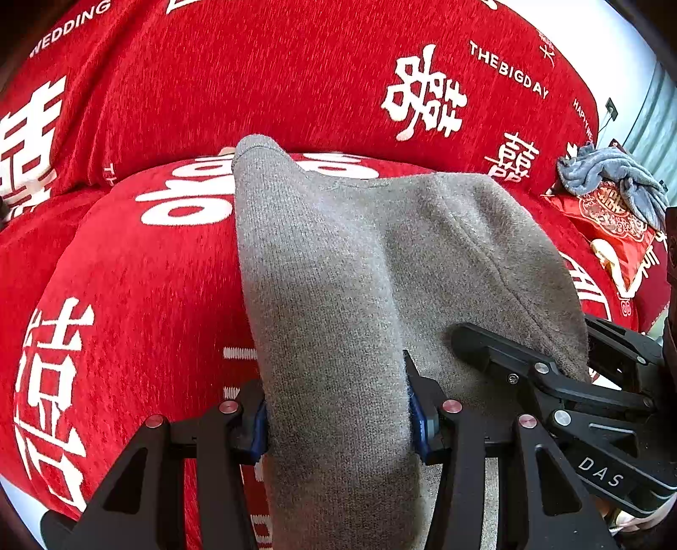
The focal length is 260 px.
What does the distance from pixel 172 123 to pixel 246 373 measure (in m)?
0.396

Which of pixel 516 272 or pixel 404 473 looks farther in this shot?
pixel 516 272

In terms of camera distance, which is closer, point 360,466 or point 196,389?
point 360,466

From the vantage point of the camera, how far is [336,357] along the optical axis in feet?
0.291

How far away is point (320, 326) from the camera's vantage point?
9.3cm

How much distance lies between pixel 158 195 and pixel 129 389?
10.32 inches

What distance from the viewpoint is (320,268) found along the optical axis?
0.342 feet

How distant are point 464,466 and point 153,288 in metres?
0.238

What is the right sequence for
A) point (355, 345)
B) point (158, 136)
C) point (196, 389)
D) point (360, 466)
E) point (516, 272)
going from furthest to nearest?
point (158, 136), point (196, 389), point (516, 272), point (355, 345), point (360, 466)

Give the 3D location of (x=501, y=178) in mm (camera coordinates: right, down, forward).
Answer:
(419, -289, 547)

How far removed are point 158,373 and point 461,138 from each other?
0.609m

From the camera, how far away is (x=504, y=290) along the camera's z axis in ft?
0.412

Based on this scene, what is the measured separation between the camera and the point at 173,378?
0.480 feet

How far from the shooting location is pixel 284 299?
0.316 feet

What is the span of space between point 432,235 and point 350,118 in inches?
12.89

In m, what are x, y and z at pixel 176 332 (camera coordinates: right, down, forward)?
(-0.123, 0.033, 0.166)

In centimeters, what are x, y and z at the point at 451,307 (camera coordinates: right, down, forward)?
(5.9, 1.0, 13.1)

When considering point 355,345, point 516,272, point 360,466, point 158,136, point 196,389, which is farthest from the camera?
point 158,136

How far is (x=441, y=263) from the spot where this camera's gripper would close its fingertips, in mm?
78

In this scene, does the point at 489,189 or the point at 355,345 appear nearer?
the point at 355,345

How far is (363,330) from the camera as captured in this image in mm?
96

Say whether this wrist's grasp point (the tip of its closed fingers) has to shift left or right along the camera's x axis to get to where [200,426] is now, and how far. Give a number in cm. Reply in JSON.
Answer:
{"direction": "left", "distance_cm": 4.3}

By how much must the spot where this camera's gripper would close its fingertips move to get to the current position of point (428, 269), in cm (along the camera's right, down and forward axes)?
(5.0, -4.6, 1.2)

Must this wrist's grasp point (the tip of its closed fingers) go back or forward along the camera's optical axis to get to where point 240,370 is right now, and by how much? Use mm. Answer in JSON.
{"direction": "forward", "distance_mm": 30}

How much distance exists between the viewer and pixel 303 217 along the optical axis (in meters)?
0.121

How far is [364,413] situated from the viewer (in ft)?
0.260

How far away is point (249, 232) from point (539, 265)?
156 millimetres
